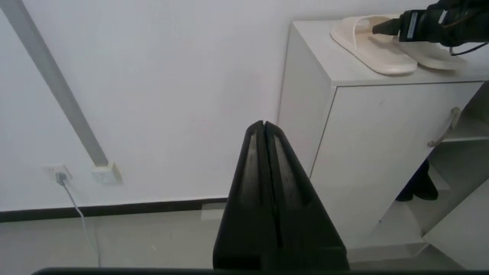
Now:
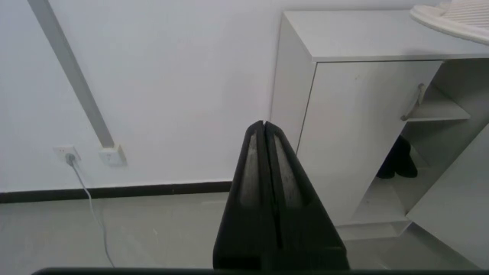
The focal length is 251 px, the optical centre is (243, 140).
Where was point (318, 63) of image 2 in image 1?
[338, 87]
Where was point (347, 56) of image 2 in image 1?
[372, 79]
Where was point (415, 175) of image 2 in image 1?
[435, 197]
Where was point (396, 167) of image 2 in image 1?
[416, 190]
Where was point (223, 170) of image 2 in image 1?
[223, 186]
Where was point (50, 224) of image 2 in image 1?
[39, 245]
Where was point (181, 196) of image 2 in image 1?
[180, 214]
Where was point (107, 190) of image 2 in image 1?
[101, 208]
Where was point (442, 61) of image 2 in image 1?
[482, 82]
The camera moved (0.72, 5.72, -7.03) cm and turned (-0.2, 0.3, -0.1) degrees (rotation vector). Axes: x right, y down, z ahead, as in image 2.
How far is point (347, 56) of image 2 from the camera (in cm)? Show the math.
In image 1: (372, 79)
Lens distortion: small
With the camera's turn undone = (372, 79) rotated by (0.2, -0.3, 0.1) degrees = (371, 78)
Shift in x = 371 − 347 = 24 px
Pixels from centre = 371 − 243 = 128 px
Depth = (focal length × move right − pixels from centre × move ahead) / shift = (251 × 0.72 − 128 × (-7.03)) / 24 = (180.72 − (-899.84)) / 24 = 1080.56 / 24 = 45.0 cm
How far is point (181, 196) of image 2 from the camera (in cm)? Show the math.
In image 1: (180, 214)
Lens distortion: small
With the camera's turn undone = (180, 214) rotated by (0.2, -0.3, 0.1) degrees = (179, 213)
Shift in y = 213 − 196 = 17 px
Pixels from centre = 213 − 140 = 73 px
Depth = (focal length × move down − pixels from centre × move ahead) / shift = (251 × 5.72 − 73 × (-7.03)) / 17 = (1435.72 − (-513.19)) / 17 = 1948.91 / 17 = 114.6 cm
